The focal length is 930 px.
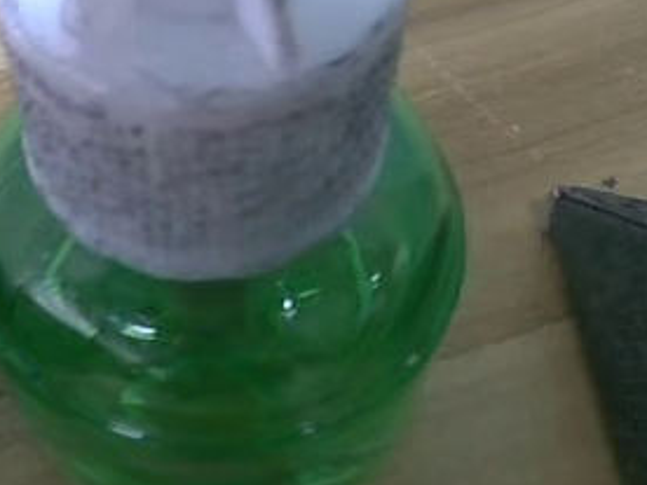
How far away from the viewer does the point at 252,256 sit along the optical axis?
0.205 ft

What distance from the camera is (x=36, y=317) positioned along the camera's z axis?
0.241 feet

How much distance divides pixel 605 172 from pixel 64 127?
8.3 cm

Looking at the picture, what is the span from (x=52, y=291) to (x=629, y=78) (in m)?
0.089

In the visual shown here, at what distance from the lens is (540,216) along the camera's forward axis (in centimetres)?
11.8

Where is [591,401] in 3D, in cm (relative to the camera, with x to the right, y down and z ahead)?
(2.7, 1.6, 10.4)

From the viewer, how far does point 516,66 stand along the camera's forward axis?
0.429 feet

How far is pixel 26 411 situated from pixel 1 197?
0.020m

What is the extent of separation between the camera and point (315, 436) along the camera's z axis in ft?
0.263

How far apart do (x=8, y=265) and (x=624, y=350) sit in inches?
2.20

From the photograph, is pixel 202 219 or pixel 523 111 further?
pixel 523 111

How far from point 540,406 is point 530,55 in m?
0.052

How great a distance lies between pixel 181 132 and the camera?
0.054 metres

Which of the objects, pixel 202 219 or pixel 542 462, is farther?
pixel 542 462

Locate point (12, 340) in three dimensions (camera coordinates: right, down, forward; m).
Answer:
(-0.026, 0.008, 0.075)

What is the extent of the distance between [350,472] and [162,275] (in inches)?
1.37

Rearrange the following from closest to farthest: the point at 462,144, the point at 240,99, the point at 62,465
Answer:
the point at 240,99
the point at 62,465
the point at 462,144

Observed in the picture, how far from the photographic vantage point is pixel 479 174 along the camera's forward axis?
0.395 ft

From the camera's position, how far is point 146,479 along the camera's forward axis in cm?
8.1

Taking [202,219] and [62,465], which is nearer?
[202,219]

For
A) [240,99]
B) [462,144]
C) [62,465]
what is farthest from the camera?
[462,144]

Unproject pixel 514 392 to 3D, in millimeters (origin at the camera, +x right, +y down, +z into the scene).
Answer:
(19, 15, 104)

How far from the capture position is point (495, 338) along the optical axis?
0.107 metres
